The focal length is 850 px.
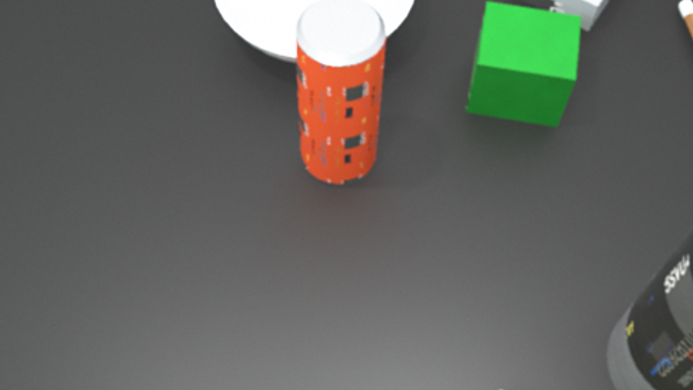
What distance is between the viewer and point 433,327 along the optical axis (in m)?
0.544

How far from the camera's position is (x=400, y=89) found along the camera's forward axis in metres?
0.644

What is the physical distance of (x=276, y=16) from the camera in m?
0.673

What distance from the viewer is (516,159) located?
0.613 metres

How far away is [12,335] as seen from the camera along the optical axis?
0.536 m

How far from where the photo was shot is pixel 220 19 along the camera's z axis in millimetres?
676

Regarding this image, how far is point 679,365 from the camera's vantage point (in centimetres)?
44.9

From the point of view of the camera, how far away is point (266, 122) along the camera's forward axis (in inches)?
24.64
